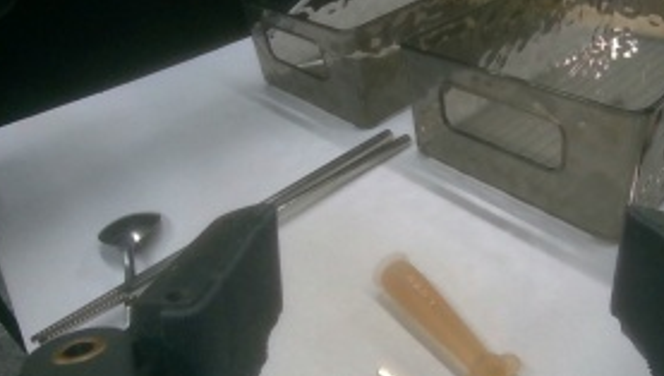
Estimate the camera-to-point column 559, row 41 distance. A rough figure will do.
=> approximately 40 cm
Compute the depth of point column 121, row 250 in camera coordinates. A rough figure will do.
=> approximately 33 cm
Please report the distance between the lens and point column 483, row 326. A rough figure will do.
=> approximately 23 cm
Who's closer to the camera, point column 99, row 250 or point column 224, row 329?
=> point column 224, row 329
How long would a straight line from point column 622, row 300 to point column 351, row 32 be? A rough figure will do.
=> approximately 28 cm
